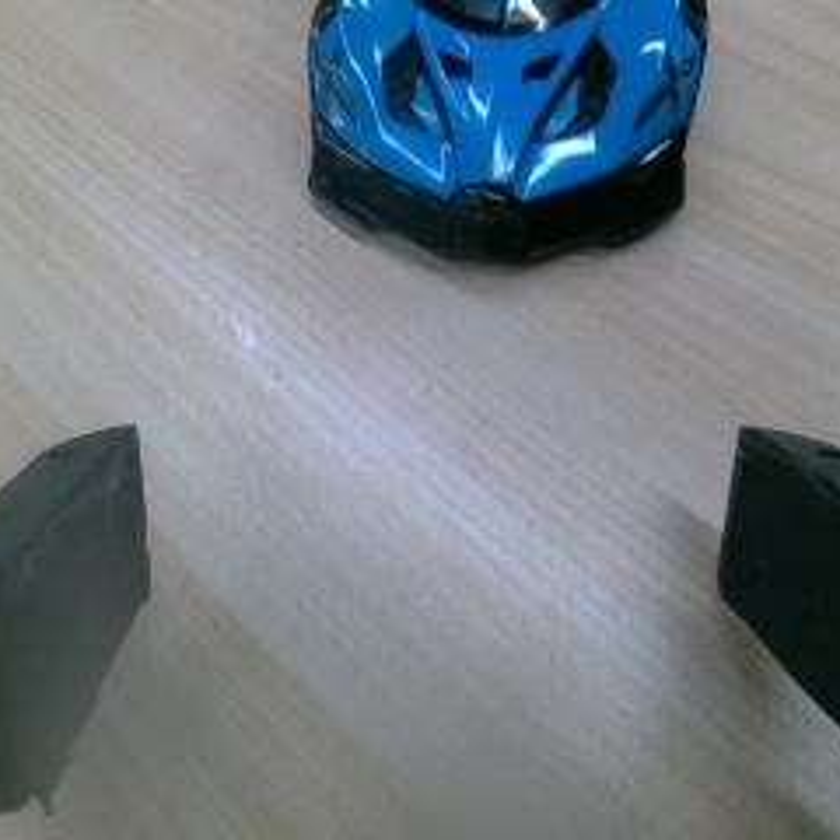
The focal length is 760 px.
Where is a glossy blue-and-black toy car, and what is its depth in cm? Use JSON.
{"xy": [505, 106], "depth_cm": 12.4}
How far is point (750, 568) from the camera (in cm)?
8.4
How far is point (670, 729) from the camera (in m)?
0.099
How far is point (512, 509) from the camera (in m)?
0.114
